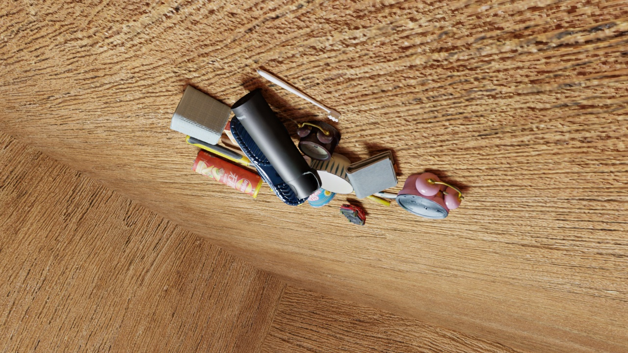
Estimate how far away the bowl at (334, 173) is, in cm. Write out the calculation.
Edge pixels: (310, 164), (350, 164)
Actual size across the line of sight ≈ 9.3 cm
Apparent size = 350 - 310 = 40 px
Focal length ≈ 450 px
Depth = focal length * actual size / apparent size = 450 * 9.3 / 40 = 104.6 cm
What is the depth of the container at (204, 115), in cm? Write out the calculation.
Edge pixels: (177, 105), (224, 128)
Actual size across the line of sight ≈ 12.0 cm
Apparent size = sqrt((224 - 177)^2 + (128 - 105)^2) = 52 px
Depth = focal length * actual size / apparent size = 450 * 12.0 / 52 = 103.8 cm
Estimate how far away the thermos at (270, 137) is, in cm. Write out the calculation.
Edge pixels: (242, 96), (311, 194)
Actual size across the line of sight ≈ 24.7 cm
Apparent size = sqrt((311 - 242)^2 + (194 - 96)^2) = 120 px
Depth = focal length * actual size / apparent size = 450 * 24.7 / 120 = 92.6 cm
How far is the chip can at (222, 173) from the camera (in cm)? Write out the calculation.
Edge pixels: (195, 159), (260, 187)
Actual size across the line of sight ≈ 21.9 cm
Apparent size = sqrt((260 - 195)^2 + (187 - 159)^2) = 71 px
Depth = focal length * actual size / apparent size = 450 * 21.9 / 71 = 138.8 cm
